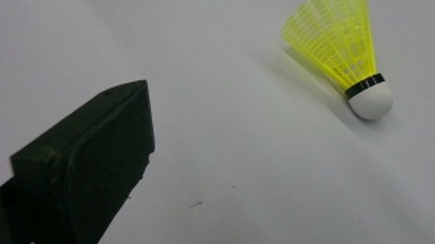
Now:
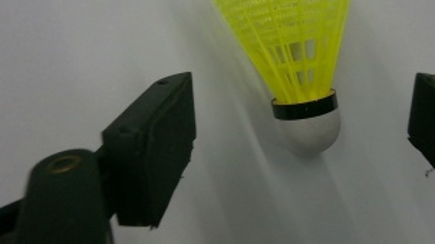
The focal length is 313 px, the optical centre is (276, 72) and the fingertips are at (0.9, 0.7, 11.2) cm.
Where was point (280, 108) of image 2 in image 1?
[351, 88]
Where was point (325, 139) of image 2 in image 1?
[384, 105]
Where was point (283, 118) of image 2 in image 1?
[352, 95]
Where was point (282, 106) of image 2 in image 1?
[351, 86]
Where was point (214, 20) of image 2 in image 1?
[287, 63]
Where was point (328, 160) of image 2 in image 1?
[387, 129]
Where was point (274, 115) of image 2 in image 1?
[345, 100]
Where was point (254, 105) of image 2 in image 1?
[330, 102]
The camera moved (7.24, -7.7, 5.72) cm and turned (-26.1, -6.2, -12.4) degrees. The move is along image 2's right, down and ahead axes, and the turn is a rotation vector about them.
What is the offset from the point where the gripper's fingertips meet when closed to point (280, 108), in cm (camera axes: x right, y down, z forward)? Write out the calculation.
Match in image 1: (351, 88)
Lens distortion: small
Corrected for the turn = (351, 88) rotated by (26.1, 6.2, 12.4) degrees = (406, -40)
Disparity in y = -40 - 108 = -148 px
Pixels from centre = -40 - 72 = -112 px
Depth = (focal length × move down - pixels from centre × move ahead) / disparity = (313 × (-7.7) - (-112) × 5.72) / (-148) = (-2410.1 - (-640.64)) / (-148) = -1769.46 / (-148) = 12.0 cm
Right of the camera = (x - centre x) × depth / focal length = (280 - 276) × 12.0 / 313 = 0.2 cm
Down from the camera = (y - centre y) × depth / focal length = (108 - 72) × 12.0 / 313 = 1.4 cm
Offset = (right, down, depth) - fingertips = (0.2, 1.4, 12.0) - (0.9, 0.7, 11.2) = (-0.7, 0.7, 0.8) cm
Between the fingers? maybe
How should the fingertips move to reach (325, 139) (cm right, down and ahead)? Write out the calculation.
Match in image 1: (384, 105)
Lens distortion: small
Corrected for the turn = (384, 105) rotated by (26.1, 6.2, 12.4) degrees = (435, -14)
Disparity in y = -14 - 139 = -153 px
Pixels from centre = -14 - 72 = -86 px
Depth = (focal length × move down - pixels from centre × move ahead) / disparity = (313 × (-7.7) - (-86) × 5.72) / (-153) = (-2410.1 - (-491.92)) / (-153) = -1918.18 / (-153) = 12.5 cm
Right of the camera = (x - centre x) × depth / focal length = (325 - 276) × 12.5 / 313 = 2.0 cm
Down from the camera = (y - centre y) × depth / focal length = (139 - 72) × 12.5 / 313 = 2.7 cm
Offset = (right, down, depth) - fingertips = (2.0, 2.7, 12.5) - (0.9, 0.7, 11.2) = (1.1, 2.0, 1.3) cm
Between the fingers? no
